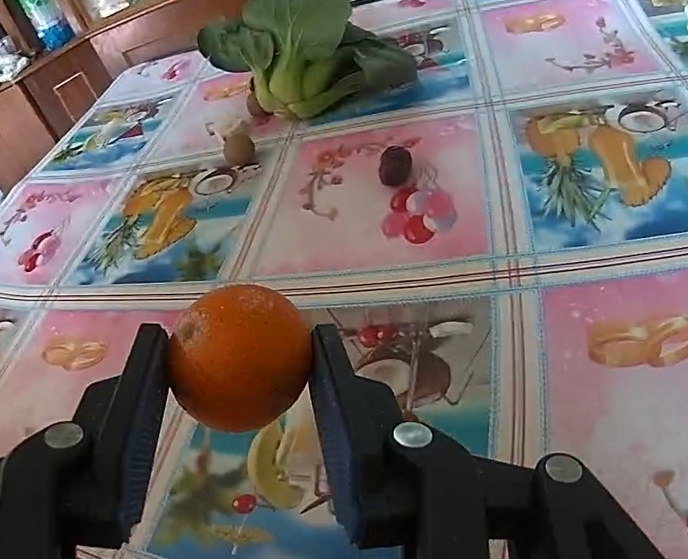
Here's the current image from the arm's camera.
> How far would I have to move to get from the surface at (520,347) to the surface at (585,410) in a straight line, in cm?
approximately 3.7 cm
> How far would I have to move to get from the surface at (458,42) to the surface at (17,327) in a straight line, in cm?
approximately 38.3 cm
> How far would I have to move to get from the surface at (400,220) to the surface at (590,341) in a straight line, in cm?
approximately 11.5 cm
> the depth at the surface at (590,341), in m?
approximately 0.180 m
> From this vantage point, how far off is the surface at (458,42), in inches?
approximately 14.4 in
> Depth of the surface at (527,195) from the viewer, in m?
approximately 0.241 m
